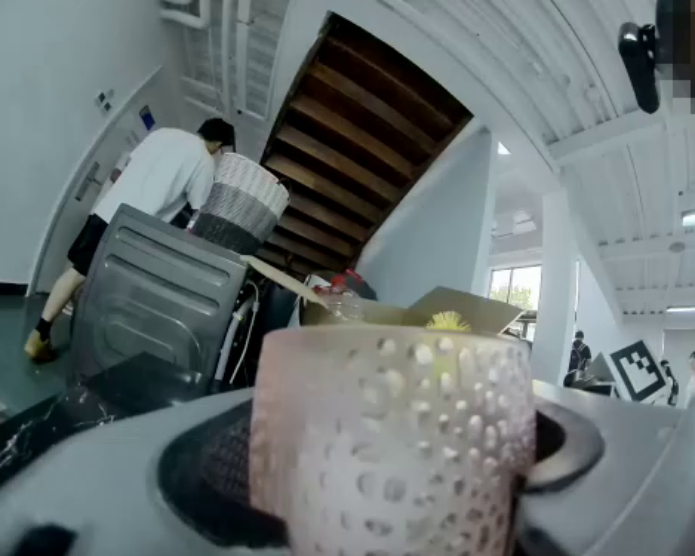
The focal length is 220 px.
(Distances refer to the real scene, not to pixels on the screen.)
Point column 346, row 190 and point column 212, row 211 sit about 143.0 cm from each other.
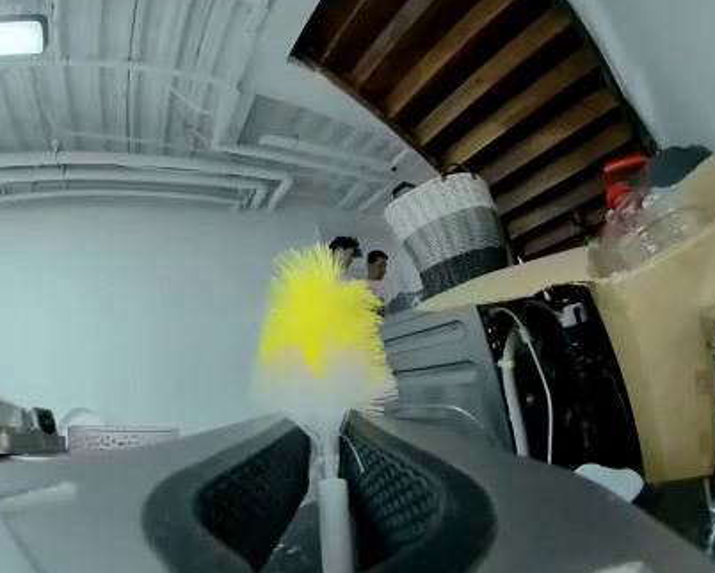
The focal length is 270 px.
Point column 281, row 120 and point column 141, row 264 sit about 152.3 cm from each other.
